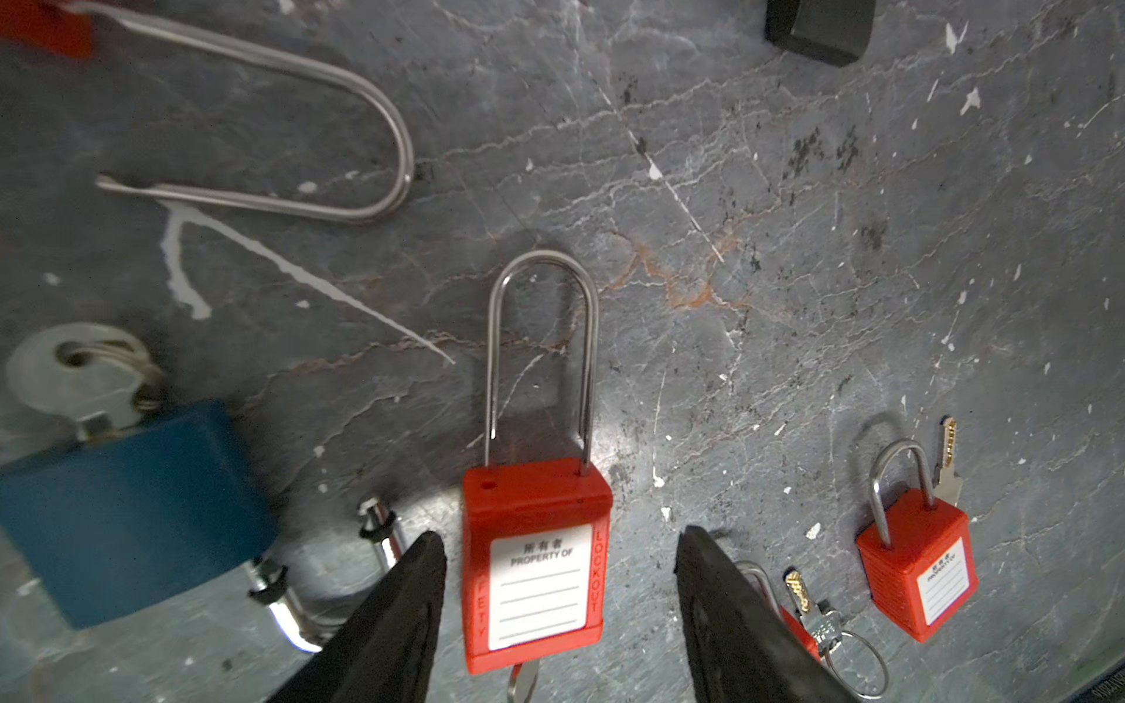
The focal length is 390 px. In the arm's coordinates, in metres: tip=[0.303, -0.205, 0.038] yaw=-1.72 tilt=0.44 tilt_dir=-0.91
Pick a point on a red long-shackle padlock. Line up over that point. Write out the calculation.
Red long-shackle padlock: pixel (535, 584)
Spot straight below the gripper: (547, 537)
Gap right in the picture ≈ -0.003 m
Gap up in the picture ≈ -0.013 m
Picture right, in the arm's axes = (cos(yaw), sin(yaw)) = (cos(-1.72), sin(-1.72)) = (-0.149, -0.989)
Picture up, in the arm's axes = (-sin(yaw), cos(yaw)) = (0.989, -0.149)
Move = gap right * picture right + gap up * picture up = -0.003 * (-0.149, -0.989) + (-0.013) * (0.989, -0.149) = (-0.012, 0.005) m
Target = tip + move = (0.303, -0.205) + (-0.012, 0.005) = (0.291, -0.200) m
Distance to move = sqrt((-0.012)^2 + 0.005^2) = 0.013 m
Lined up before moving (within 0.02 m)? 0.013 < 0.02, so yes
